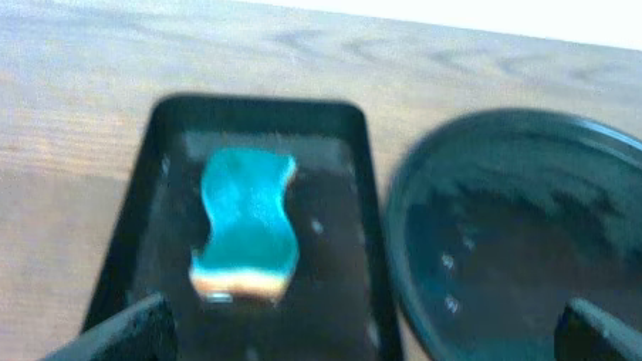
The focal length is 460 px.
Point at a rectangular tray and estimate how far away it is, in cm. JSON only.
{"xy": [304, 351], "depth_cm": 30.6}
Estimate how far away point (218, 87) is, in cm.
48.6
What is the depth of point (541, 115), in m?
0.51
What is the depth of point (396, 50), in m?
0.59
